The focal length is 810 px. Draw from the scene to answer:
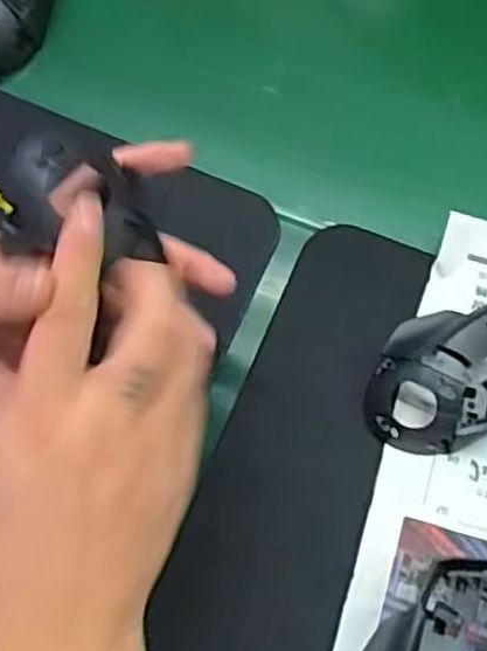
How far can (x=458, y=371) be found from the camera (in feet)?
1.422

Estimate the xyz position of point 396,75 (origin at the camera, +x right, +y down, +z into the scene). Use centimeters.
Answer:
(10.3, -16.9, 53.0)

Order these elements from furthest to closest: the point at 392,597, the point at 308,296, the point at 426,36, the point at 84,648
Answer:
the point at 426,36 → the point at 308,296 → the point at 392,597 → the point at 84,648

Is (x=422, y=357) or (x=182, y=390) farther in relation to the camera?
(x=422, y=357)

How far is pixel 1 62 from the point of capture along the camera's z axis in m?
0.543

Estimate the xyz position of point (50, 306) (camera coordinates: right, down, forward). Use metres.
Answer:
(-0.071, -0.007, 0.304)

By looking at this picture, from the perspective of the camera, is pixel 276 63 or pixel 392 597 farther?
pixel 276 63

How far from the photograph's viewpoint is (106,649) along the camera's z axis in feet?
0.991

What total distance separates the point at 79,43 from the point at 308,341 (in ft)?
0.897

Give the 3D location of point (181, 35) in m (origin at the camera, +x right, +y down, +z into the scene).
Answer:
(-0.044, -0.203, 0.557)

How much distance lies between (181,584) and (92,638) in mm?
177

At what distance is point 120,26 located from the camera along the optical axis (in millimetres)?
563

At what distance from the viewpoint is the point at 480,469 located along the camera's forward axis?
447mm

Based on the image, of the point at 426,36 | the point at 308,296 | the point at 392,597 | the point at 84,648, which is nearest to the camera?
the point at 84,648

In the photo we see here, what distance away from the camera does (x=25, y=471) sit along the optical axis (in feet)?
0.980

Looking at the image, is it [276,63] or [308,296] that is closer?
[308,296]

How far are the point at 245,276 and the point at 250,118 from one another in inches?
4.39

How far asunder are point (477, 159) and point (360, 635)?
0.291 metres

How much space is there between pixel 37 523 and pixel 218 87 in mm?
338

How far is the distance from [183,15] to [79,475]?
1.268ft

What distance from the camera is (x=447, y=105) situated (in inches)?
20.51

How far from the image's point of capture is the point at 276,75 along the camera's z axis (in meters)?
0.534

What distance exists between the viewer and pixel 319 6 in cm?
55.0
